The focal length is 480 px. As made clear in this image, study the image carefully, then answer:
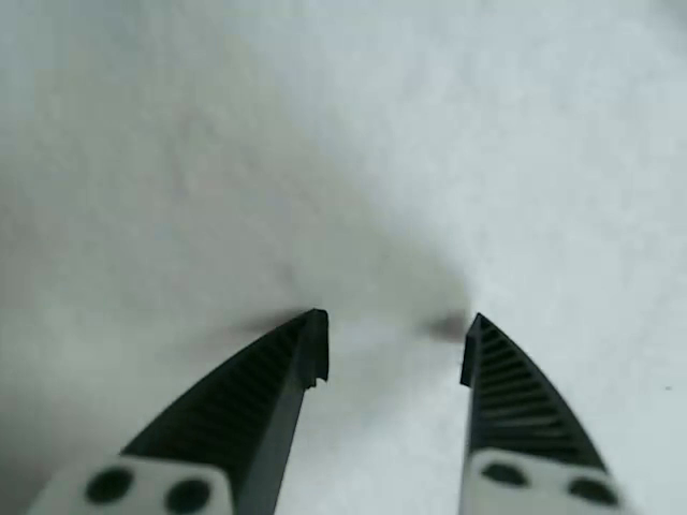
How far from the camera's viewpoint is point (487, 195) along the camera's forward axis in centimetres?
11.8

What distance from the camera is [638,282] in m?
0.126

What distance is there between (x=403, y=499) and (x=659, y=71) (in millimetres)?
128

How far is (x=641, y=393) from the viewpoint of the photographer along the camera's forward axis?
0.436 ft

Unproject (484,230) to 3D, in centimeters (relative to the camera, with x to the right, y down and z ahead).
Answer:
(3.2, -0.7, 12.0)

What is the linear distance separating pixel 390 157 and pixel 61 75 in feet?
0.246

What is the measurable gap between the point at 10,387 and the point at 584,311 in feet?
0.486

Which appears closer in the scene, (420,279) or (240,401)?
(240,401)

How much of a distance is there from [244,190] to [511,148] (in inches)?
2.54

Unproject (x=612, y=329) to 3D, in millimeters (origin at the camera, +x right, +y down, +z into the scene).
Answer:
(68, 19, 128)

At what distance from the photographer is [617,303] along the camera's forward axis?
0.415ft

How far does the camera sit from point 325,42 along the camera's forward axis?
0.356 feet

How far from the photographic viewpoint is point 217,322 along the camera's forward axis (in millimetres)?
122

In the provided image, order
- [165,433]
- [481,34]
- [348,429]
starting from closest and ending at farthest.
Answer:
[165,433] → [481,34] → [348,429]

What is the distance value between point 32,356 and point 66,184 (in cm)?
4.5

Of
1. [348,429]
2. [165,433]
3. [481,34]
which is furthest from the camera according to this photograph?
[348,429]

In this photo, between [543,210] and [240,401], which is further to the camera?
[543,210]

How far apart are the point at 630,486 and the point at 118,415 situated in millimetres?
143

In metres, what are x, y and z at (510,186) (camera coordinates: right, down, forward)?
(0.038, -0.017, 0.118)

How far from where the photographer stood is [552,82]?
113 millimetres

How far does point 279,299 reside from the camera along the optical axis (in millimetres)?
121

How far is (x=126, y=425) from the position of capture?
12.6 centimetres
